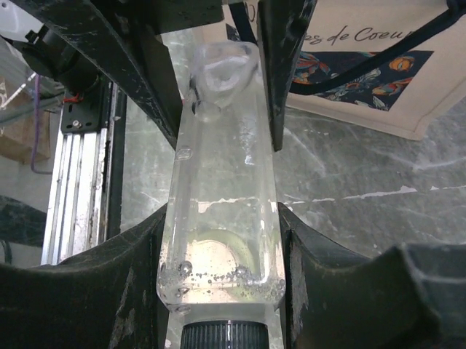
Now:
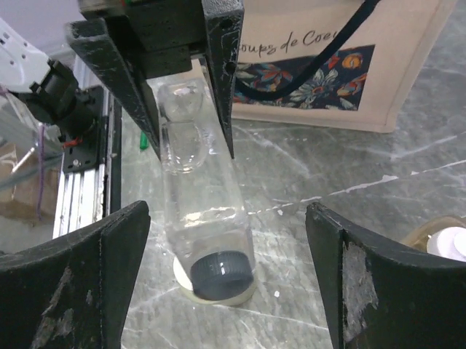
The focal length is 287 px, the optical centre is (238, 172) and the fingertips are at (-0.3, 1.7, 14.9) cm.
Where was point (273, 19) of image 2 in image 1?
[328, 10]
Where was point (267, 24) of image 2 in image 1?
[321, 14]
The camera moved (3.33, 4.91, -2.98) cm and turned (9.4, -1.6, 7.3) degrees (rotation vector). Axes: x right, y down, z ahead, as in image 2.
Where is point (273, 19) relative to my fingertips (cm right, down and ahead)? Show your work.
In image 1: (328, 10)
Lens distortion: small
Corrected for the turn = (328, 10) rotated by (-9.4, 1.6, -7.3) degrees = (313, 57)
Shift in x = 313 - 273 = 40 px
Pixels from centre = 313 - 238 = 75 px
Depth = (focal length * move right - pixels from centre * move ahead) / shift = (287 * 3.33 - 75 * (-2.98)) / 40 = (955.71 - (-223.5)) / 40 = 1179.21 / 40 = 29.5 cm
Right of the camera = (x - centre x) * depth / focal length = (273 - 238) * 29.5 / 287 = 3.6 cm
Down from the camera = (y - centre y) * depth / focal length = (19 - 172) * 29.5 / 287 = -15.7 cm
Offset = (right, down, depth) - fingertips = (3.6, -15.7, 29.5) - (-0.3, 1.7, 14.9) = (3.9, -17.4, 14.6) cm
Between the fingers? no
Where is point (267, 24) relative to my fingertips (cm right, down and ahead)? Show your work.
In image 1: (321, 14)
Lens distortion: small
Corrected for the turn = (321, 14) rotated by (-9.4, 1.6, -7.3) degrees = (307, 61)
Shift in x = 307 - 267 = 40 px
Pixels from centre = 307 - 238 = 69 px
Depth = (focal length * move right - pixels from centre * move ahead) / shift = (287 * 3.33 - 69 * (-2.98)) / 40 = (955.71 - (-205.62)) / 40 = 1161.33 / 40 = 29.0 cm
Right of the camera ~ 3.0 cm
Down from the camera ~ -15.1 cm
Offset = (right, down, depth) - fingertips = (3.0, -15.1, 29.0) - (-0.3, 1.7, 14.9) = (3.3, -16.8, 14.1) cm
Between the fingers? no
